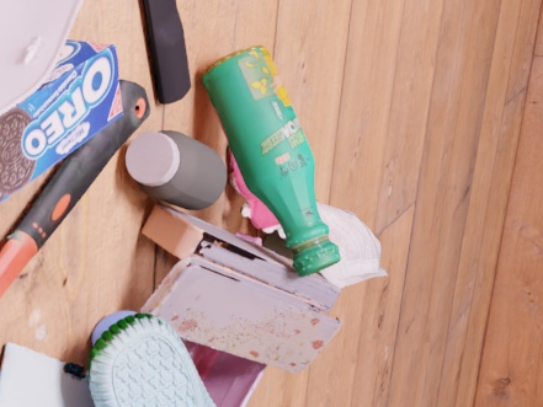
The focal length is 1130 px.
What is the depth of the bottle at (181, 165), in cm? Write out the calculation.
Edges: (126, 170), (226, 170)
Physical size ~ 8.5 cm
Size in pixels = 226 - 126 = 100 px
Distance from the camera = focal length * physical size / size in pixels = 1130 * 8.5 / 100 = 96.0 cm
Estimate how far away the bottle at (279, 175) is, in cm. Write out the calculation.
Edges: (232, 54), (322, 270)
Physical size ~ 21.3 cm
Size in pixels = sqrt((322 - 232)**2 + (270 - 54)**2) = 234 px
Distance from the camera = focal length * physical size / size in pixels = 1130 * 21.3 / 234 = 102.9 cm
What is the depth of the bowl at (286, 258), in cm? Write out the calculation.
Edges: (261, 230), (335, 302)
Physical size ~ 12.4 cm
Size in pixels = sqrt((335 - 261)**2 + (302 - 230)**2) = 103 px
Distance from the camera = focal length * physical size / size in pixels = 1130 * 12.4 / 103 = 136.0 cm
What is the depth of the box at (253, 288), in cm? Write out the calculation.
Edges: (143, 234), (338, 320)
Physical size ~ 19.6 cm
Size in pixels = sqrt((338 - 143)**2 + (320 - 234)**2) = 213 px
Distance from the camera = focal length * physical size / size in pixels = 1130 * 19.6 / 213 = 104.0 cm
